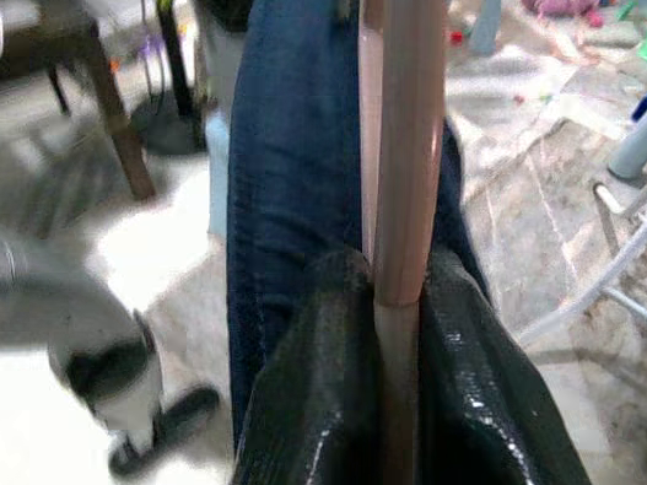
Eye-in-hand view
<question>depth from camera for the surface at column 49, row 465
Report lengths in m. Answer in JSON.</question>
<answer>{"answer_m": 0.806}</answer>
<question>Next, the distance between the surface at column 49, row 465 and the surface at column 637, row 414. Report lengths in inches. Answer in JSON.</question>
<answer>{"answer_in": 39.3}</answer>
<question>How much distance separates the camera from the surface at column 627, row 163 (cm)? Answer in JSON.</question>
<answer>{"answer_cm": 118.9}</answer>
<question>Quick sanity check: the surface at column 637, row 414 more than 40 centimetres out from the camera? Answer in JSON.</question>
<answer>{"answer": true}</answer>
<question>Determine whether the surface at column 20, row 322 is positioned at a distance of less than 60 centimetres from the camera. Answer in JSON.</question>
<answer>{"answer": true}</answer>
